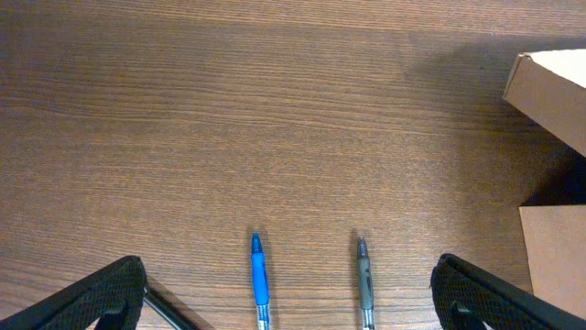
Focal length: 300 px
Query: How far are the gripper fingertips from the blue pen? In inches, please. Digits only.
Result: 6.3
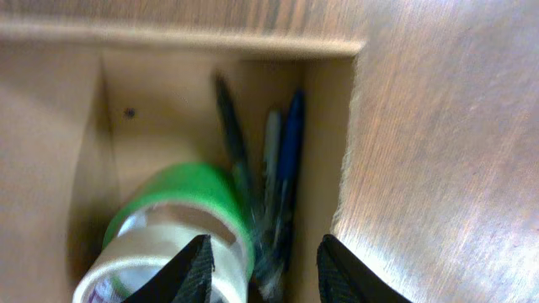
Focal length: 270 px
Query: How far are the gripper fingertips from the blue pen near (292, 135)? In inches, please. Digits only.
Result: 4.0
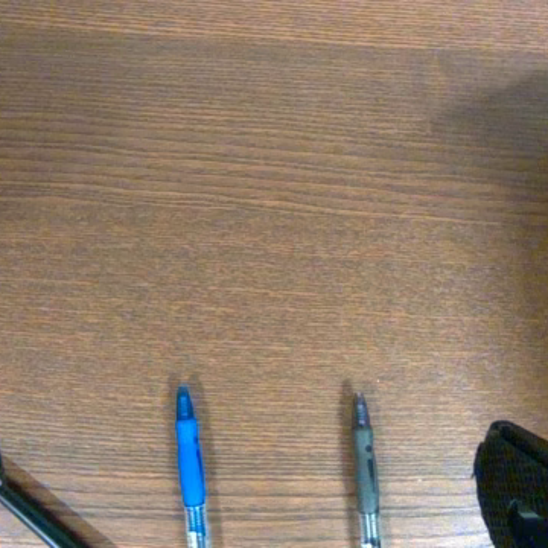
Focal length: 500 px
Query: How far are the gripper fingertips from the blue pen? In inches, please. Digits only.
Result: 6.3
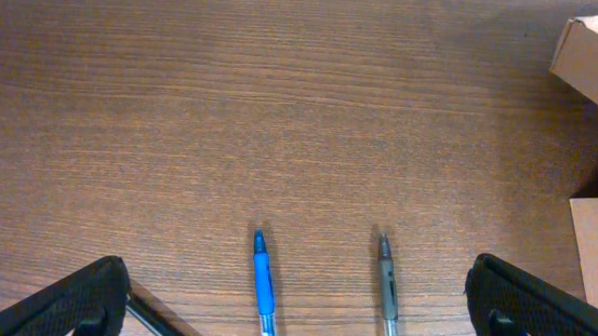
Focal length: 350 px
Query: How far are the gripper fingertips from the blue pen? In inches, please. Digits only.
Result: 6.3
